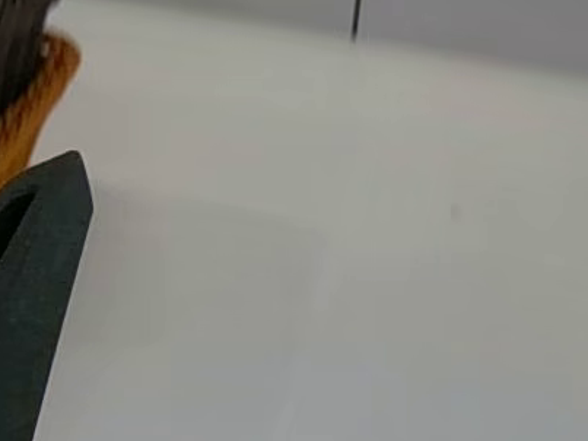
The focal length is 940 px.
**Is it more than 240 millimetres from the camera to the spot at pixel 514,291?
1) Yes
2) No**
1

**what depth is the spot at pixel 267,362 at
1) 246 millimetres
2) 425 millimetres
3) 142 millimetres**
2

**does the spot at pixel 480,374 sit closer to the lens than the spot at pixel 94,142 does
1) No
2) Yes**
2

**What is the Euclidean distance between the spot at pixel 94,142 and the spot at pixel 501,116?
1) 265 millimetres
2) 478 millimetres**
1

